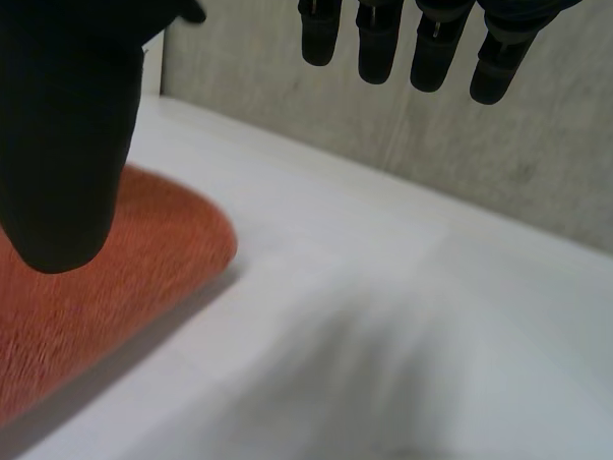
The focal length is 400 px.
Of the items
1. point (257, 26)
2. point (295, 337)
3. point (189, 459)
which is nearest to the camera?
point (189, 459)

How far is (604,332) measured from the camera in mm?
353

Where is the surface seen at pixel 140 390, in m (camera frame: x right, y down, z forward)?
(-0.081, 0.078, 0.194)

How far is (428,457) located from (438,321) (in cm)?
12.7

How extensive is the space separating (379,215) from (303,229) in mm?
135

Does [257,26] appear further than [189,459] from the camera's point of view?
Yes

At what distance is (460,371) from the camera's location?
0.257 m

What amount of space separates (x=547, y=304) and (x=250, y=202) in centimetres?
31.1

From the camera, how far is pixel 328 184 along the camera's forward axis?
569 millimetres

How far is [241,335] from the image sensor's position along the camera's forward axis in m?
0.244

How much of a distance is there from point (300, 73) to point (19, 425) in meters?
0.691

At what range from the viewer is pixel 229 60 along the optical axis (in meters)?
0.817

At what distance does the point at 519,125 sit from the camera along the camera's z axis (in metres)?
0.577

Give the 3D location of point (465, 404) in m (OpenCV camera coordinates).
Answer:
(0.092, 0.101, 0.232)

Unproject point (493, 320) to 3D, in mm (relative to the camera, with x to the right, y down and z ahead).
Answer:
(152, 73, 326)

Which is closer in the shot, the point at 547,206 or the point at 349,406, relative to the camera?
the point at 349,406

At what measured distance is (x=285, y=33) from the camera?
0.735 metres

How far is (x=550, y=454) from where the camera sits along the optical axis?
0.213 metres

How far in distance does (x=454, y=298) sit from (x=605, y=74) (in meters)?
0.401

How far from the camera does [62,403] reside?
0.586ft

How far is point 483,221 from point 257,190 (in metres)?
0.339

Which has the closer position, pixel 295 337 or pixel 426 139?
pixel 295 337

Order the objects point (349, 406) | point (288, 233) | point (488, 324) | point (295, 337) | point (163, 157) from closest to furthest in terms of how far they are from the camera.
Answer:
1. point (349, 406)
2. point (295, 337)
3. point (488, 324)
4. point (288, 233)
5. point (163, 157)
